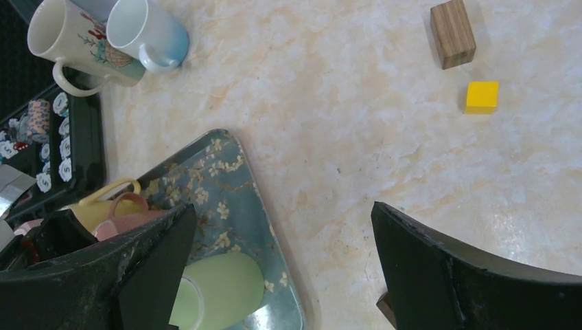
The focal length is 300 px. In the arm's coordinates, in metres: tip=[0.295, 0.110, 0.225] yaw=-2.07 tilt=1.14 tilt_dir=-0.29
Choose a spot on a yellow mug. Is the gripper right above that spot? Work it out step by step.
Yellow mug: at (90, 210)
Where the gripper would land: (364, 223)
Offset right in the picture ≈ -0.341 m
Offset up in the picture ≈ 0.019 m
Picture right, in the arm's axes = (cos(yaw), sin(yaw)) = (cos(-2.07), sin(-2.07)) = (-0.479, -0.878)
Picture up, in the arm's axes = (-sin(yaw), cos(yaw)) = (0.878, -0.479)
Move = offset right × picture right + offset up × picture up = -0.341 × (-0.479, -0.878) + 0.019 × (0.878, -0.479) = (0.180, 0.290) m
Goal = tip + move = (0.295, 0.110) + (0.180, 0.290) = (0.475, 0.400) m
Length of the move = √(0.180² + 0.290²) = 0.341 m
Lined up (within 0.02 m)? 0.341 ≥ 0.02, so no
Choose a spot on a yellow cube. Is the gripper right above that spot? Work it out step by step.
Yellow cube: at (482, 92)
Where the gripper would land: (364, 223)
Offset right in the picture ≈ 0.126 m
Offset up in the picture ≈ 0.120 m
Picture right, in the arm's axes = (cos(yaw), sin(yaw)) = (cos(-2.07), sin(-2.07)) = (-0.479, -0.878)
Picture up, in the arm's axes = (-sin(yaw), cos(yaw)) = (0.878, -0.479)
Move = offset right × picture right + offset up × picture up = 0.126 × (-0.479, -0.878) + 0.120 × (0.878, -0.479) = (0.045, -0.168) m
Goal = tip + move = (0.295, 0.110) + (0.045, -0.168) = (0.340, -0.058) m
Length of the move = √(0.045² + (-0.168)²) = 0.174 m
Lined up (within 0.02 m)? 0.174 ≥ 0.02, so no
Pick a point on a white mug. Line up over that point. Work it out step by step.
White mug: at (148, 34)
Where the gripper would land: (364, 223)
Offset right in the picture ≈ -0.272 m
Offset up in the picture ≈ 0.264 m
Picture right, in the arm's axes = (cos(yaw), sin(yaw)) = (cos(-2.07), sin(-2.07)) = (-0.479, -0.878)
Picture up, in the arm's axes = (-sin(yaw), cos(yaw)) = (0.878, -0.479)
Move = offset right × picture right + offset up × picture up = -0.272 × (-0.479, -0.878) + 0.264 × (0.878, -0.479) = (0.362, 0.112) m
Goal = tip + move = (0.295, 0.110) + (0.362, 0.112) = (0.657, 0.222) m
Length of the move = √(0.362² + 0.112²) = 0.379 m
Lined up before the move (within 0.02 m)? 0.379 ≥ 0.02, so no
